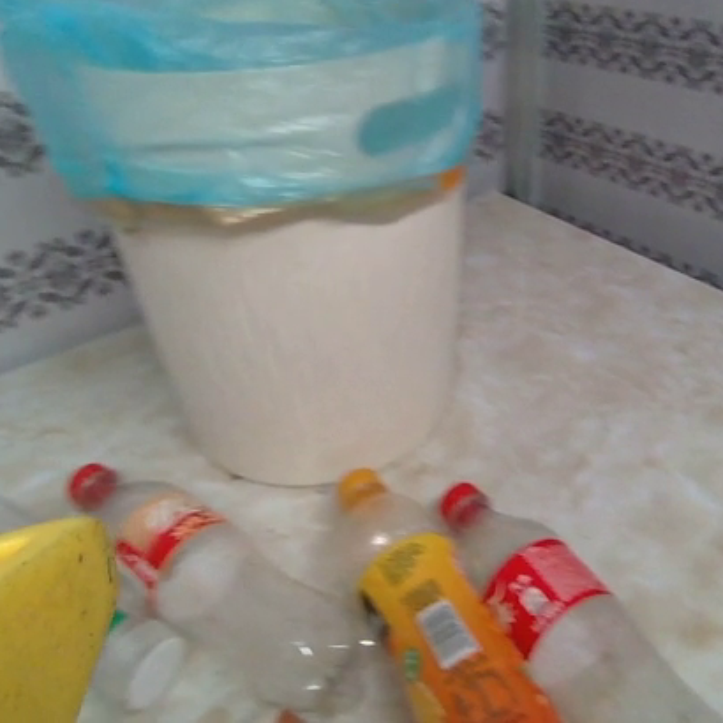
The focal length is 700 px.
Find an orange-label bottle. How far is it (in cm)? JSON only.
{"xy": [461, 669], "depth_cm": 32.1}
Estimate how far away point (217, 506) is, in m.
0.488
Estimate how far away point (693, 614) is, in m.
0.404
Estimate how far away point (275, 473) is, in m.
0.495
